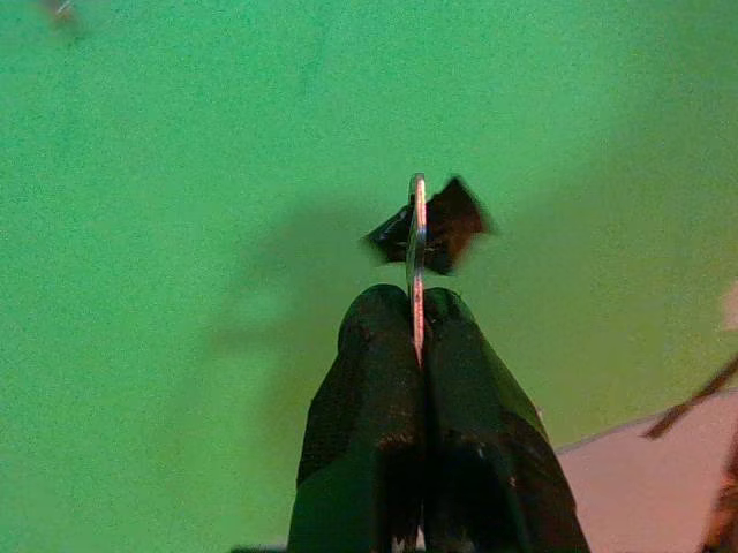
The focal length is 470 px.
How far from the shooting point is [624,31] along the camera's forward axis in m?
0.165

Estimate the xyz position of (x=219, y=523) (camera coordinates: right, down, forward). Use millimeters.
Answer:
(-82, 133, 249)

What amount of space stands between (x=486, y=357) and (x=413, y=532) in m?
0.027

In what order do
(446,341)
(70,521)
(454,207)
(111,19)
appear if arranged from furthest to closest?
(70,521)
(111,19)
(454,207)
(446,341)

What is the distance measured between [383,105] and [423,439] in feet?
0.410

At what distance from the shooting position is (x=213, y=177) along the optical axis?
0.161m

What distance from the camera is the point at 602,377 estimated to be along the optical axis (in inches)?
10.17

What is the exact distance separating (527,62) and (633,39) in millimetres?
41

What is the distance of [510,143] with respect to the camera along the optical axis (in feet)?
0.578

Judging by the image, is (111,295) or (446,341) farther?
(111,295)

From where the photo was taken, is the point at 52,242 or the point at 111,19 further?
the point at 52,242

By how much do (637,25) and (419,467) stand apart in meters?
0.176

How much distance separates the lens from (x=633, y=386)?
0.883 ft

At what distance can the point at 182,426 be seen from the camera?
0.695 feet

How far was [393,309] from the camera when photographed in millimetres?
86

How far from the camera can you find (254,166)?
161 millimetres

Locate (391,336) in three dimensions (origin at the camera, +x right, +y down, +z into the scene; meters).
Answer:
(0.003, 0.010, 0.077)

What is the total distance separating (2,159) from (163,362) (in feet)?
0.298

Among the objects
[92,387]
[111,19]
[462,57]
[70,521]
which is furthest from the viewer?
[70,521]

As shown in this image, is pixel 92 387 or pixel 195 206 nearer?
pixel 195 206

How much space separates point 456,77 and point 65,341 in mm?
175

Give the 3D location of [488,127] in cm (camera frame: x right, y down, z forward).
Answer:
(4.2, -5.4, 17.1)

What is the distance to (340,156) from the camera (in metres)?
0.165
